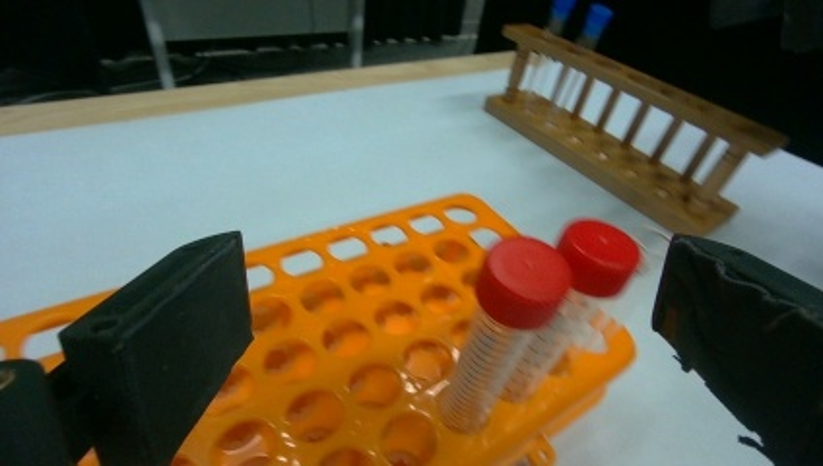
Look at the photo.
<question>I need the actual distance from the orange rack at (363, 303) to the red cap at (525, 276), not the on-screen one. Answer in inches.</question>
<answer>3.7 inches</answer>
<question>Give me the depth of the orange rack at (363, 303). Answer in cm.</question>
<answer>17.4 centimeters</answer>
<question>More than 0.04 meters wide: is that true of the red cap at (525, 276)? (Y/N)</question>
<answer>N</answer>
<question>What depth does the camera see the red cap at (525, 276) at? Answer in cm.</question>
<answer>9.4 centimeters</answer>
